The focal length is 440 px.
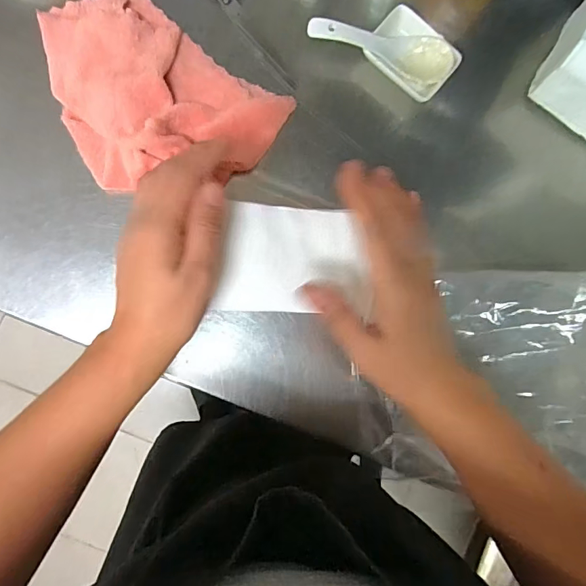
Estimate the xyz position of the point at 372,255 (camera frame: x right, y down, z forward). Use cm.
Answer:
(5.1, -2.4, 28.4)

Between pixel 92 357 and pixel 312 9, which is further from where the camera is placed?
pixel 312 9

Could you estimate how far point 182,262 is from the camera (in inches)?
10.52

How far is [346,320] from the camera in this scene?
0.912ft

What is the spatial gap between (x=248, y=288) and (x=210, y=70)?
8.45 inches

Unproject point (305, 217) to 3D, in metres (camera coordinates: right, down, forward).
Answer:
(0.009, -0.056, 0.327)

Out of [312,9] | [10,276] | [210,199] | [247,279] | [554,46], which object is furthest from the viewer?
[312,9]

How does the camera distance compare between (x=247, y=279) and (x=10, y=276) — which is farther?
(x=10, y=276)

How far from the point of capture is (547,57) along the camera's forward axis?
0.437 meters

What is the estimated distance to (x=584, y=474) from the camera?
0.381 metres

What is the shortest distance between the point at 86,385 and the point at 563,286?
402 mm

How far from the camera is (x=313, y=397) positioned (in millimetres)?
402

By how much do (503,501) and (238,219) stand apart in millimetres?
254

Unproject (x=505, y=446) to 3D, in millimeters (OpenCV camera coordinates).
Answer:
(134, 97, 284)

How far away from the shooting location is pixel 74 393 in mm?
274

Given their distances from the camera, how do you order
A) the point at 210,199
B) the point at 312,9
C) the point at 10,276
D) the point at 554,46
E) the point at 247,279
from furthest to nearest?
the point at 312,9 > the point at 554,46 > the point at 10,276 > the point at 247,279 > the point at 210,199

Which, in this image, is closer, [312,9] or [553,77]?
[553,77]

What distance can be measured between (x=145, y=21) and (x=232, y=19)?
7.8 centimetres

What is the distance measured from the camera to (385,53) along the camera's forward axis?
0.401 meters

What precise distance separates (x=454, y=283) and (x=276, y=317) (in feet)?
0.540

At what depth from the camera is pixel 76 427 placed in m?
0.268

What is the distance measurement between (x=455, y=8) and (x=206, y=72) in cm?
27.2

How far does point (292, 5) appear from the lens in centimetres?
50.4
